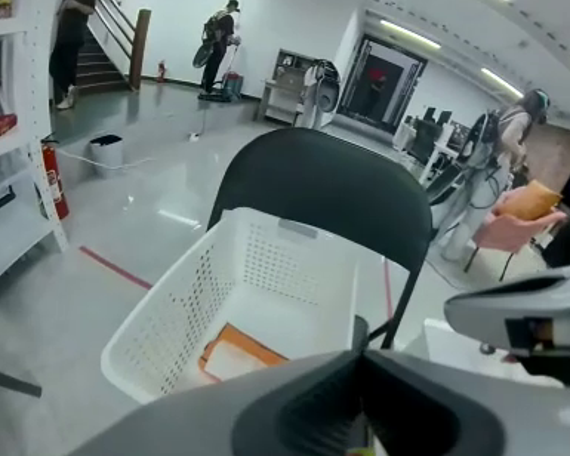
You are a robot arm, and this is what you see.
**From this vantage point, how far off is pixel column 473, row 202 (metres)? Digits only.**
1.329

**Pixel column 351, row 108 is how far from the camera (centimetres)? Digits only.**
565.8

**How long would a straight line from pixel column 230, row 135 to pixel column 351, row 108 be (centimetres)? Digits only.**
424.3

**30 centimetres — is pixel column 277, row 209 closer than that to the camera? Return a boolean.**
False

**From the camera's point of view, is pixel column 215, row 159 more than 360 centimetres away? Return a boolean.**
False

